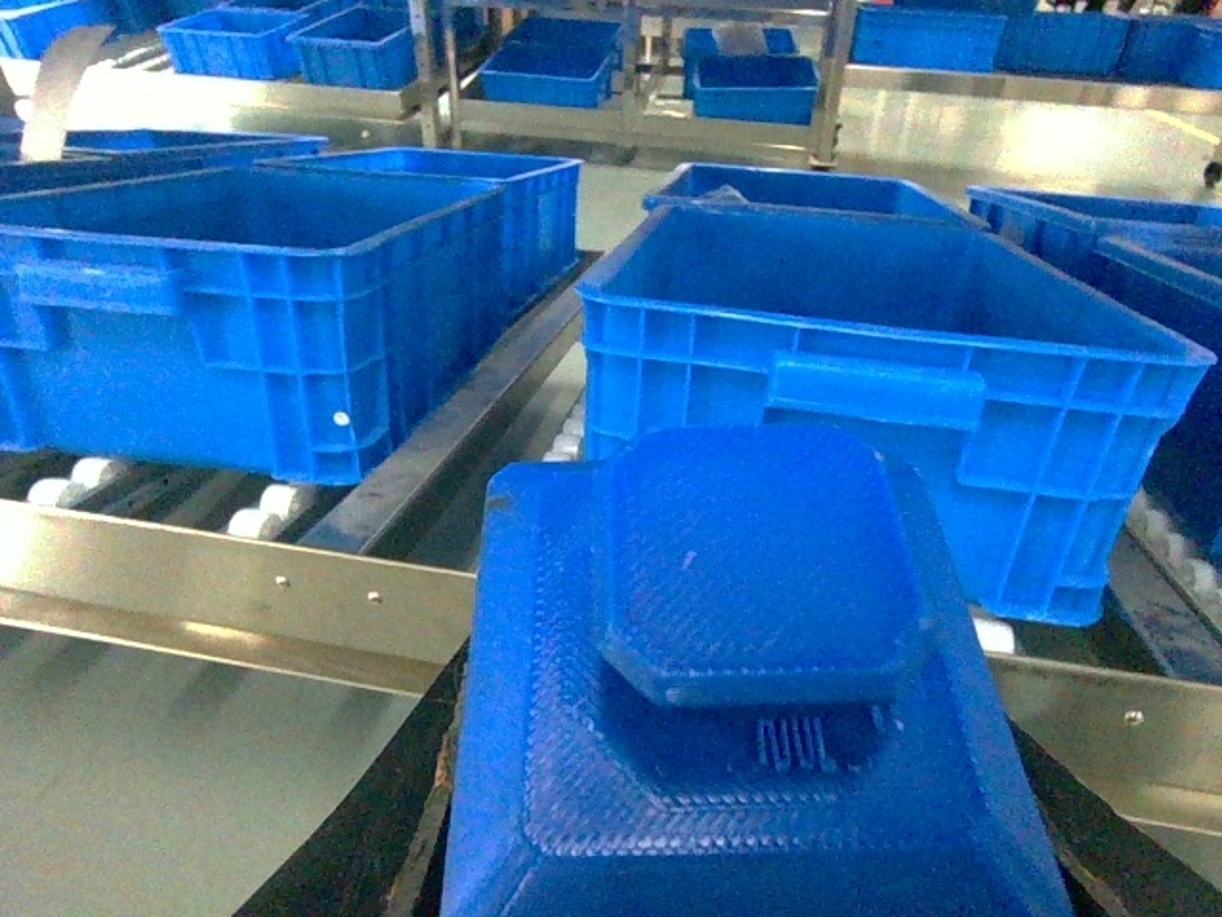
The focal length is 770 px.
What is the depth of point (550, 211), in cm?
104.5
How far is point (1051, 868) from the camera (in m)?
0.060
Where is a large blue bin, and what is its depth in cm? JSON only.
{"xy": [995, 373], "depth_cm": 37.5}
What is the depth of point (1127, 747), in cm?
40.6
